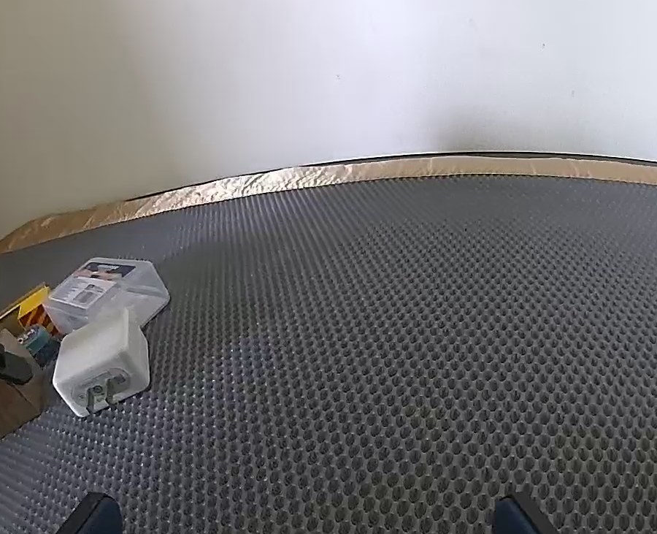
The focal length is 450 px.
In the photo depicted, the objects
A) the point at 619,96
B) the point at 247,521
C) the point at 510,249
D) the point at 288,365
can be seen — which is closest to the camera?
the point at 247,521

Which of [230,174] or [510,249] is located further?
[230,174]

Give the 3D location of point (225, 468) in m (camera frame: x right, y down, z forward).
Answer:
(-0.054, 0.104, 0.214)

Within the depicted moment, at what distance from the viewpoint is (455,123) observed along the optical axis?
534mm

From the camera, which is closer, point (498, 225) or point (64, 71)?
point (498, 225)

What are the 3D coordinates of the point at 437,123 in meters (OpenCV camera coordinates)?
(0.136, -0.185, 0.539)

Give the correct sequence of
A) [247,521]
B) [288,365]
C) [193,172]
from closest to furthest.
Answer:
[247,521] → [288,365] → [193,172]

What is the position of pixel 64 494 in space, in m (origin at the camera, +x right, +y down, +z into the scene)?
(-0.154, 0.124, 0.202)

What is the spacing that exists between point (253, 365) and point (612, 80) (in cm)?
54.1

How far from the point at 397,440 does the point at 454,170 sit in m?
0.344

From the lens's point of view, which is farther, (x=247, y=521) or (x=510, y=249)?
(x=510, y=249)

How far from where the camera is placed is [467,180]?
0.468m

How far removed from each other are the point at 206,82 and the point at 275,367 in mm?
426

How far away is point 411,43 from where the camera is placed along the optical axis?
0.489 m

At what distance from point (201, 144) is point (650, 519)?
0.618 m

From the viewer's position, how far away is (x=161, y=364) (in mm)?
282

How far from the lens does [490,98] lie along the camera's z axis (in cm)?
50.9

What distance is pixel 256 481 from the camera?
0.206 m

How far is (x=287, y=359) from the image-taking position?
275mm

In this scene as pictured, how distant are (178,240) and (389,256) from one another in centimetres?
20.3

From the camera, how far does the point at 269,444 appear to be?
227 mm

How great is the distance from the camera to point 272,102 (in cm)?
54.9

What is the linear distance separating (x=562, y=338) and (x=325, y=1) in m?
0.444
